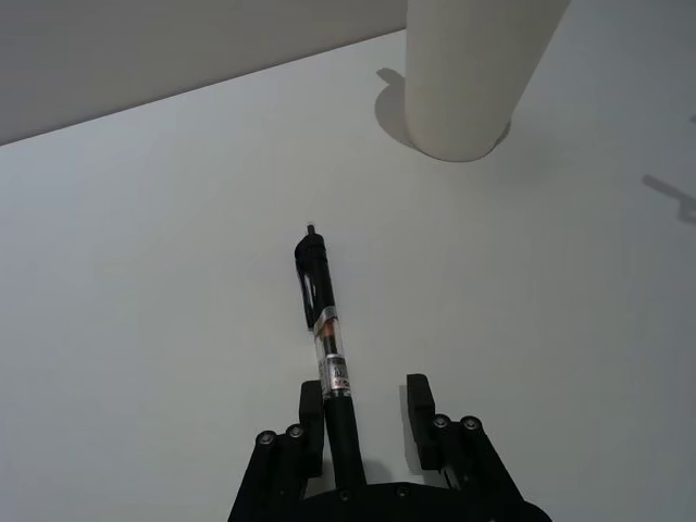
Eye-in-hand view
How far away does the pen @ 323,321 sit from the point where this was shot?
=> 19.0 centimeters.
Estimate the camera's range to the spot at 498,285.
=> 21.5 centimeters.
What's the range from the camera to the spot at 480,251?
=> 22.4 centimeters.
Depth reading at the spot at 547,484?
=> 17.1 centimeters.
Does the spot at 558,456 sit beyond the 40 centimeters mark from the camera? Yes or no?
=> No.
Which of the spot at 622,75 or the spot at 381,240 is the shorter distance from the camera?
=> The spot at 381,240.
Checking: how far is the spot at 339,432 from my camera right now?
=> 17.2 centimeters.
